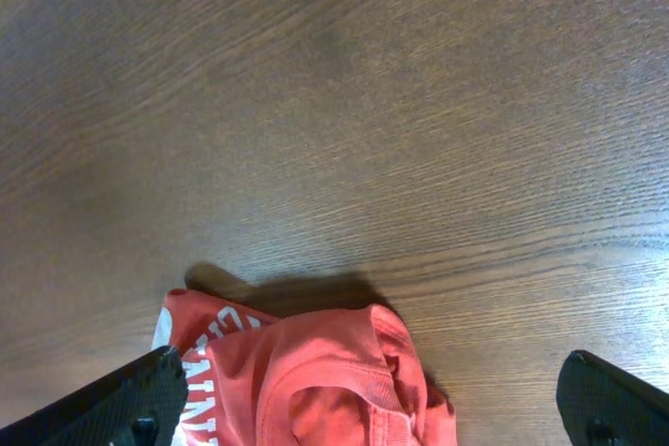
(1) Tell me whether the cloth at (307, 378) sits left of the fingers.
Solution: yes
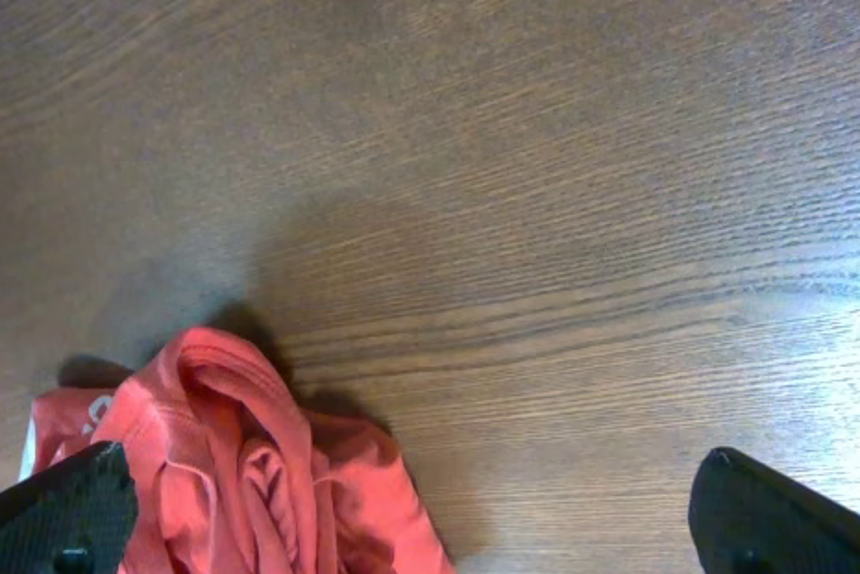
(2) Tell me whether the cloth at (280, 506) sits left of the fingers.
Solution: yes
